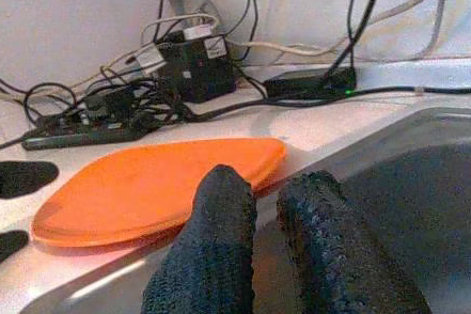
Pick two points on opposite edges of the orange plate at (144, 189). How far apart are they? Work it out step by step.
Physical span ≈ 22.7 cm
Edge pixels: (32, 223), (285, 148)
Apparent span = √((285 - 32)² + (223 - 148)²) = 264 px
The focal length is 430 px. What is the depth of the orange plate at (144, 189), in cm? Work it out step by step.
Depth = focal length · physical span / apparent span = 430 · 22.7 / 264 = 37.0 cm
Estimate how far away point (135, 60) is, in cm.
79.0
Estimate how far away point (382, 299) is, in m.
0.060
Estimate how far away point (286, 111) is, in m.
0.576
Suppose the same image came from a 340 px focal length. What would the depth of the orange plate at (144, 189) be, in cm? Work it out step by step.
Depth = focal length · physical span / apparent span = 340 · 22.7 / 264 = 29.2 cm
